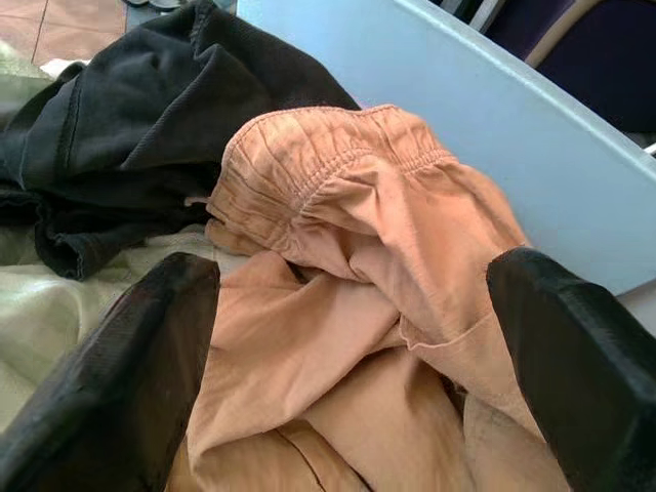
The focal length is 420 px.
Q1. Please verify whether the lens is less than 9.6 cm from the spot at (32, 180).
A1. No

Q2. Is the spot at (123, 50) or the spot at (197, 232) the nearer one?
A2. The spot at (123, 50)

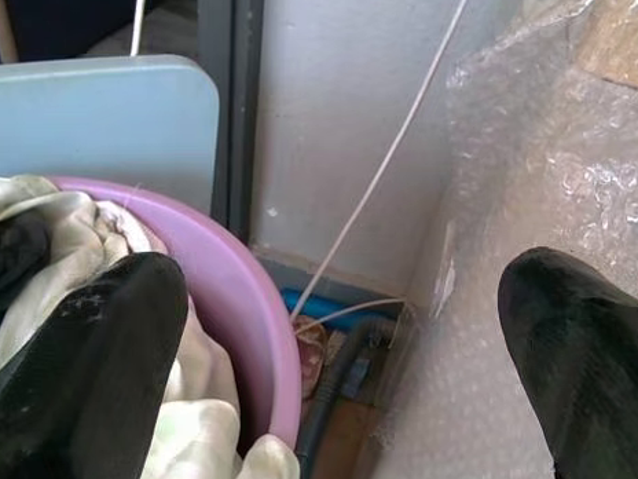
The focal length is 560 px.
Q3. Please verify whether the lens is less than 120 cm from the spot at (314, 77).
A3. Yes

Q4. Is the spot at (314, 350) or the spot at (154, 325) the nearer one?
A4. The spot at (154, 325)

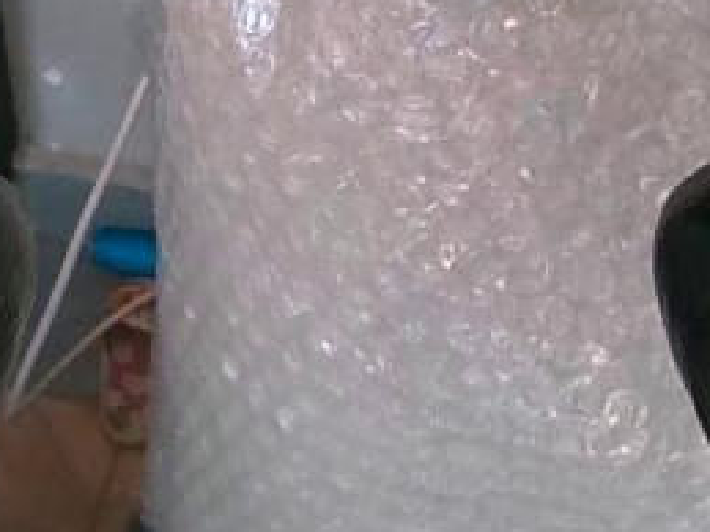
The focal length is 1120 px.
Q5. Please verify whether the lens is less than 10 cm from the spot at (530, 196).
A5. No

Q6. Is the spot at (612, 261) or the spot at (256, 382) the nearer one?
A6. The spot at (612, 261)

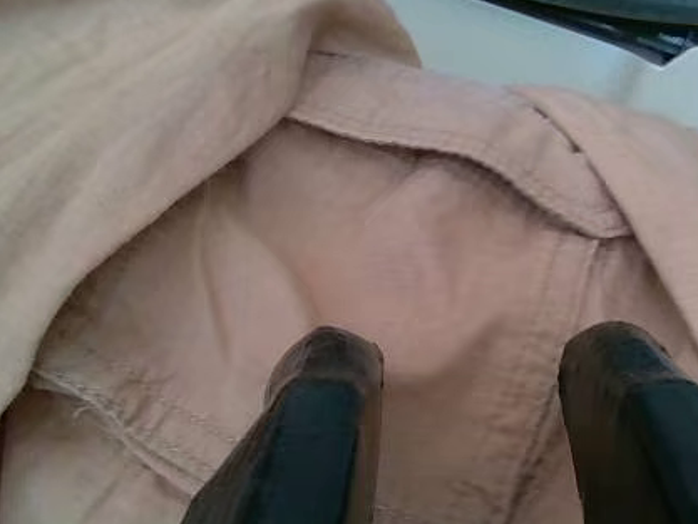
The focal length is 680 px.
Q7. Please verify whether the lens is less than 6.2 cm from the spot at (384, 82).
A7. No

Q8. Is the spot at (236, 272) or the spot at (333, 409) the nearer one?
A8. The spot at (333, 409)

